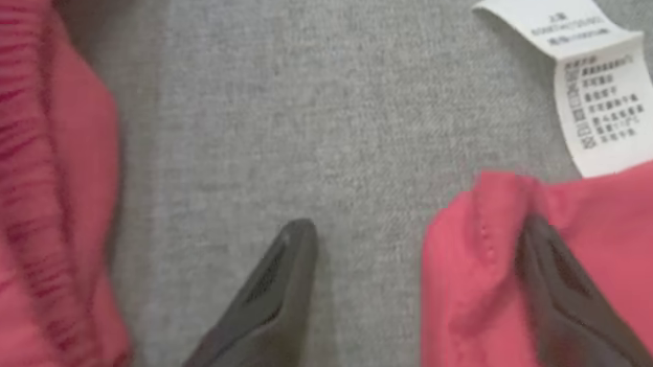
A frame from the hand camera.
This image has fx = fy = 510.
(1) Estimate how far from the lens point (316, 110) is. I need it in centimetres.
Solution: Close to 11.5 centimetres.
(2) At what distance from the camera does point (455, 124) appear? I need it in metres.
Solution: 0.109 metres from the camera.
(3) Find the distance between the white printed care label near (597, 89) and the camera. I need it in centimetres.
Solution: Its depth is about 10.8 centimetres.
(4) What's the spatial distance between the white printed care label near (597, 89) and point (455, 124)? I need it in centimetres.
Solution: Straight line: 3.4 centimetres.
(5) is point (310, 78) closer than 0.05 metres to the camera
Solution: no
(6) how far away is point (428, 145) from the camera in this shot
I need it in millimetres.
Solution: Approximately 108 millimetres.
